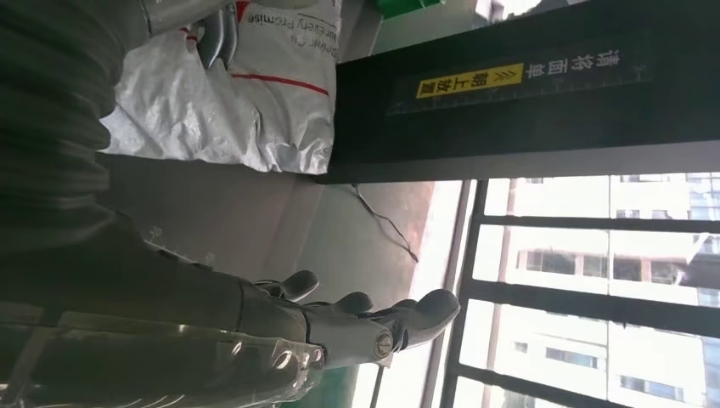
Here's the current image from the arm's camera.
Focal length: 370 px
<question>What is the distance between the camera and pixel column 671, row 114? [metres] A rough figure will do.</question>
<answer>~0.19 m</answer>
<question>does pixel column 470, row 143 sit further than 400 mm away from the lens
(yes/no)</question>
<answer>No</answer>
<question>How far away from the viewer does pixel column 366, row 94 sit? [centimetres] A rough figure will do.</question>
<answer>~35 cm</answer>
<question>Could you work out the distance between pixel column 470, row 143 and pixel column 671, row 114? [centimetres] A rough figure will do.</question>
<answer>~11 cm</answer>
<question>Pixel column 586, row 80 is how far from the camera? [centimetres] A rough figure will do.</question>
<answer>~23 cm</answer>
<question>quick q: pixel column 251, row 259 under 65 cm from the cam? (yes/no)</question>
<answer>Yes</answer>
